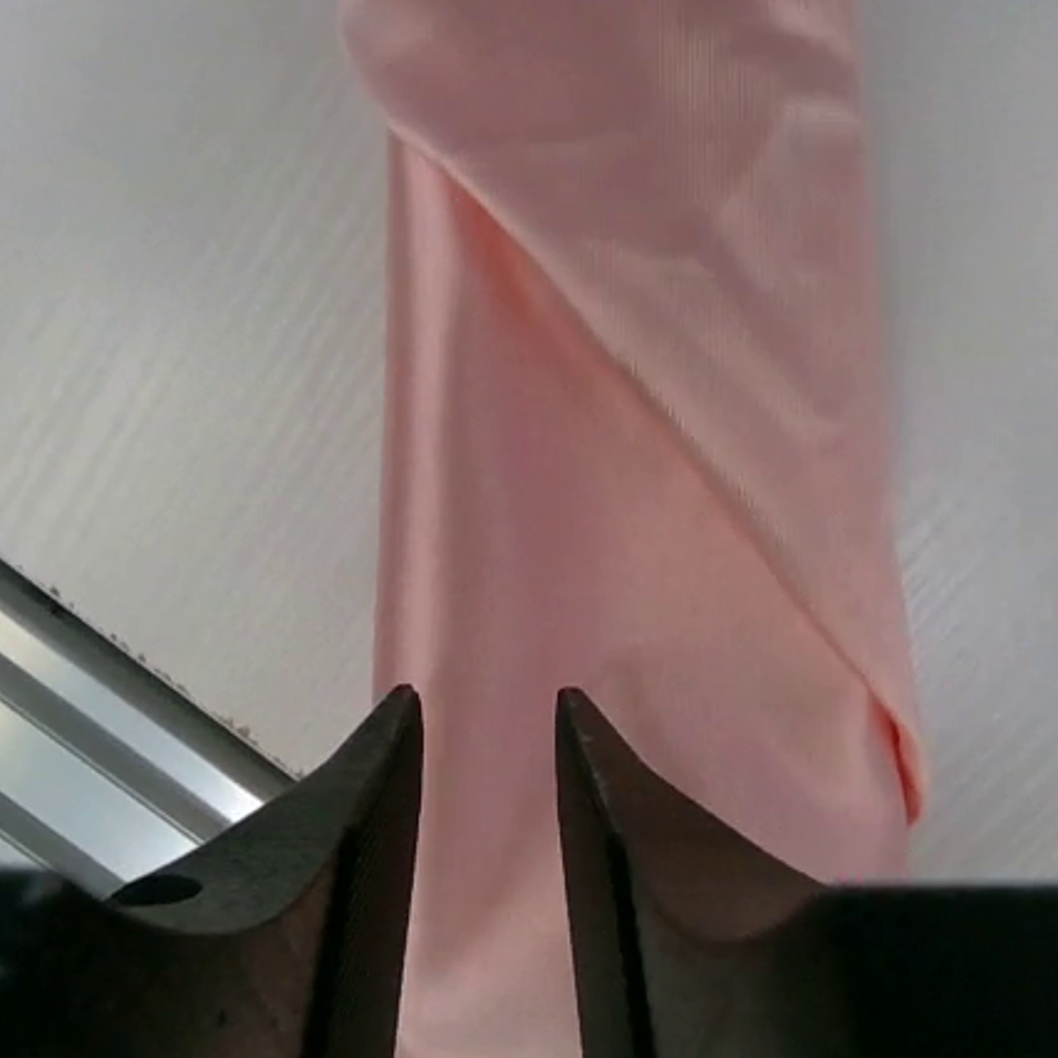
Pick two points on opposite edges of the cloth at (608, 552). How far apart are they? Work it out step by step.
Actual span ~ 9.9 cm
Edges: (381, 565), (891, 537)
Span in the image = sqrt((891 - 381)**2 + (565 - 537)**2) = 511 px
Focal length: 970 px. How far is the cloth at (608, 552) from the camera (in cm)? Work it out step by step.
Distance from the camera = focal length * actual span / span in the image = 970 * 9.9 / 511 = 18.8 cm
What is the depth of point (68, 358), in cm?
19.8
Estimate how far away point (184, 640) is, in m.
0.21
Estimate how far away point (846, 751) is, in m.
0.19
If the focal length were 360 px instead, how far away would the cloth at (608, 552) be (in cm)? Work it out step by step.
Distance from the camera = focal length * actual span / span in the image = 360 * 9.9 / 511 = 7.0 cm
